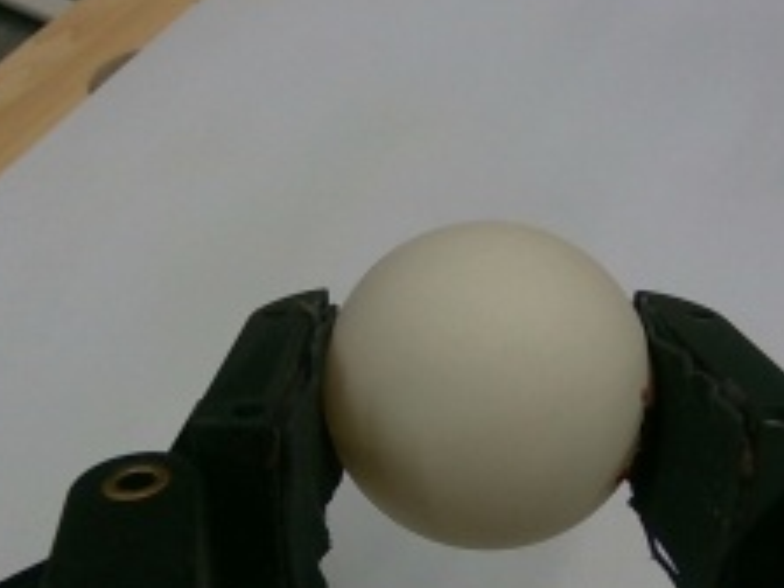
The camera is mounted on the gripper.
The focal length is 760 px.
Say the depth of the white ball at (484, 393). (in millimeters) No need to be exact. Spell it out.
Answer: Eighty-one millimetres
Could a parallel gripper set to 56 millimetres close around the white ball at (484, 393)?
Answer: Yes
